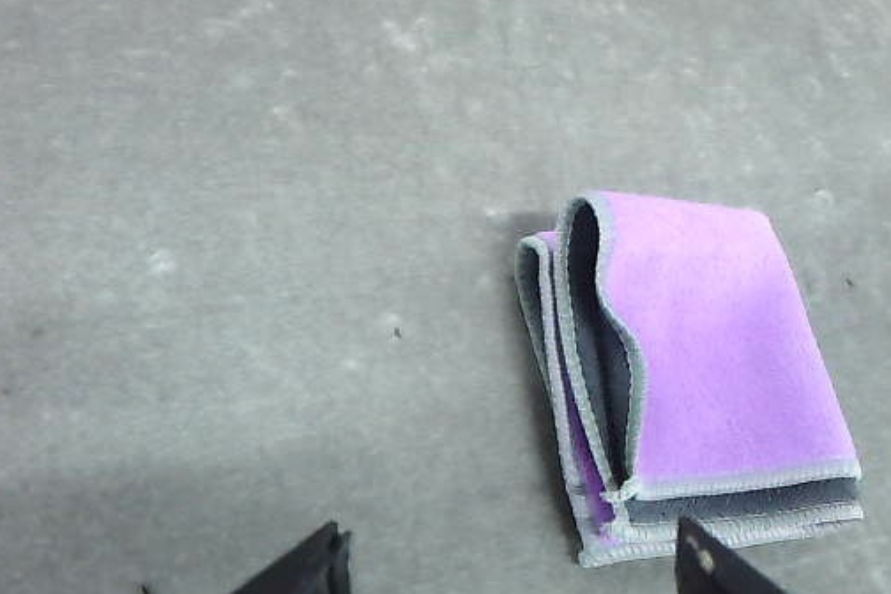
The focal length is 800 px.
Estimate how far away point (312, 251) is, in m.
0.292
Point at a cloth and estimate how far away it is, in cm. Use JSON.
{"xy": [690, 375], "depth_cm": 28.2}
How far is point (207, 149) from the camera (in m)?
0.296
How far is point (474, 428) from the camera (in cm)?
28.4
